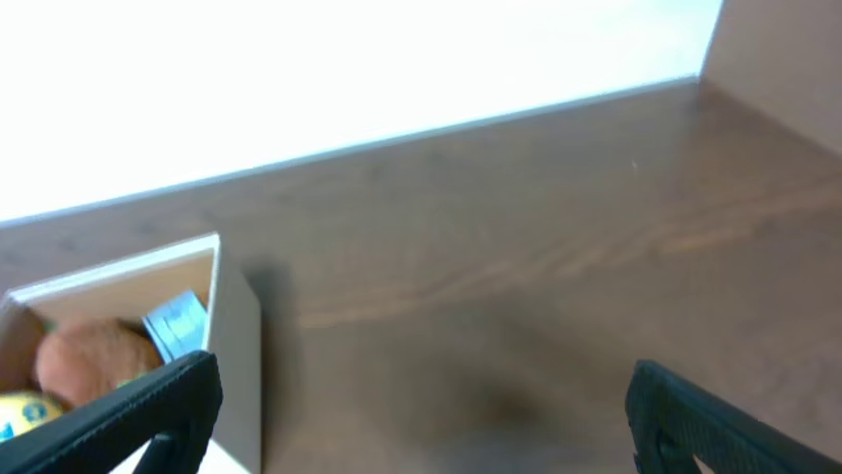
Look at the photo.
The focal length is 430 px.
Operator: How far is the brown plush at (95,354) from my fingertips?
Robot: ~35.0 centimeters.
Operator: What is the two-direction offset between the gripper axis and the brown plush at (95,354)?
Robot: Left 25.3 centimeters / down 15.1 centimeters.
